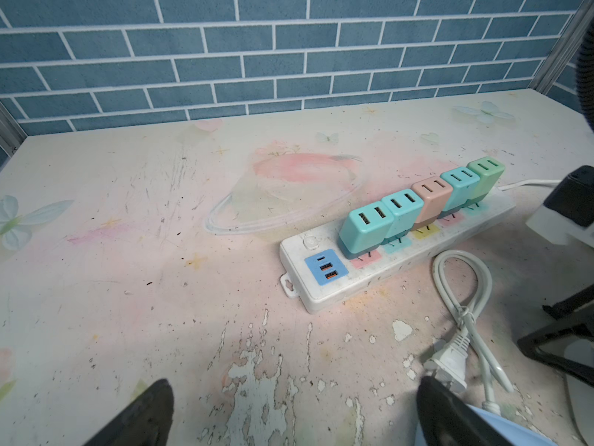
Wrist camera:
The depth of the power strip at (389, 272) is 0.266 m.
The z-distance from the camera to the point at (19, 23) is 0.399 m.
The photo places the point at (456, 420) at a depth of 0.066 m.
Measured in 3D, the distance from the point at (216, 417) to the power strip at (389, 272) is 0.205 m.
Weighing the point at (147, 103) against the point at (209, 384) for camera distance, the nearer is the point at (209, 384).
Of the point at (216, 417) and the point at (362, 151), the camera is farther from the point at (362, 151).
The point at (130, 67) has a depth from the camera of 0.471 m.
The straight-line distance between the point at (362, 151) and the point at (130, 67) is 0.444 m.
